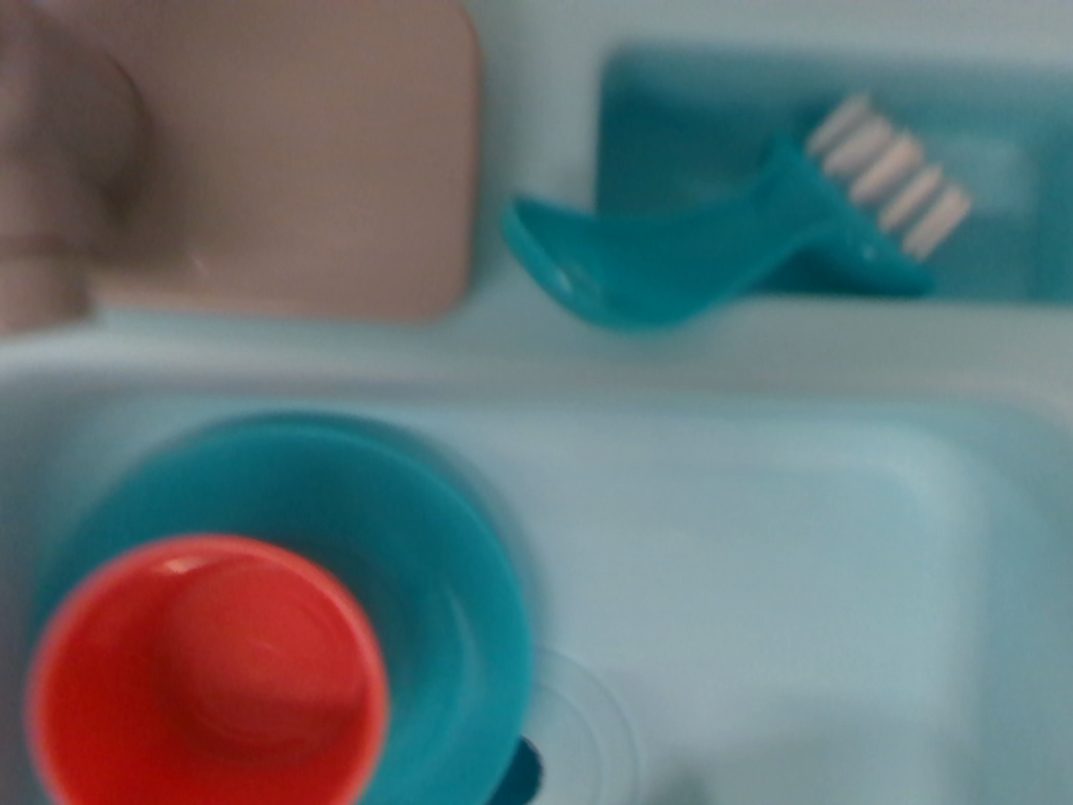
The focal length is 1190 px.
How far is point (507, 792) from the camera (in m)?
0.26
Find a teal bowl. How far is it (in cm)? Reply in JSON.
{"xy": [339, 489], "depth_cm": 24.2}
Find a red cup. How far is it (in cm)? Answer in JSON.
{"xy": [208, 684], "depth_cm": 24.6}
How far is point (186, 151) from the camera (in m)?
0.17
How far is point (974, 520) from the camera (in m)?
0.25
